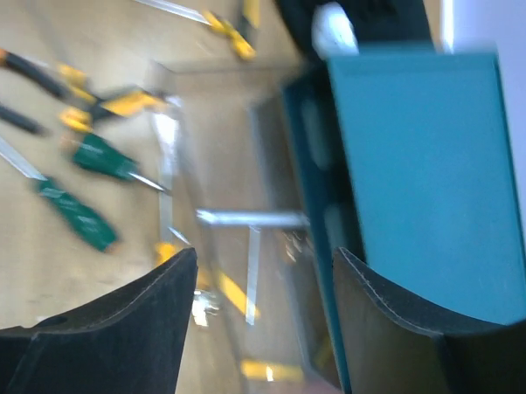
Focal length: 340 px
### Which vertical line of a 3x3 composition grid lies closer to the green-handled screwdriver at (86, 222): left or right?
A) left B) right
A

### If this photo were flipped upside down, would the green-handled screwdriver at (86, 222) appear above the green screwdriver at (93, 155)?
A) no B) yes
B

